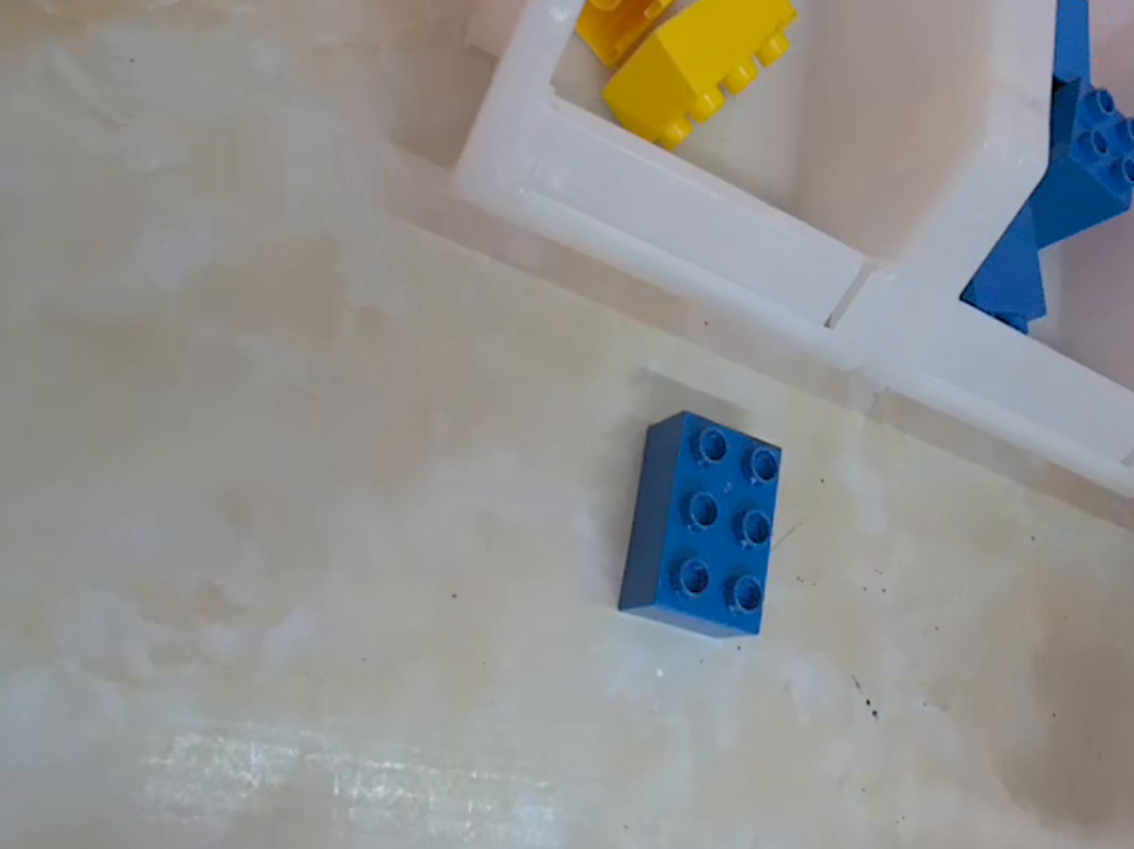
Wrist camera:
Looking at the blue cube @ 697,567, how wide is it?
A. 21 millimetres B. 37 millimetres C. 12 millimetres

B.

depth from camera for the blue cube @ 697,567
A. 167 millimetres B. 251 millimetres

B.

